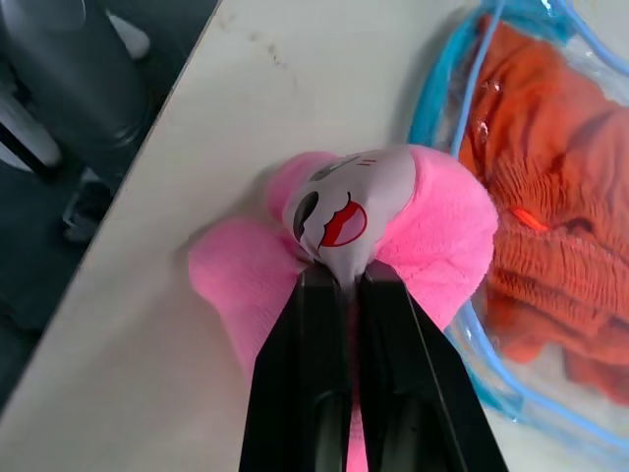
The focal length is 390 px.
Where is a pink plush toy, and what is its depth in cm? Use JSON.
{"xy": [405, 206], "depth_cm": 9.5}
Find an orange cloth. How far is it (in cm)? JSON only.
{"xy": [546, 140], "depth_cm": 20.9}
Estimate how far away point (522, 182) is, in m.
0.20
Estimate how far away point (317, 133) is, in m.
0.20
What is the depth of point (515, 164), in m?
0.20
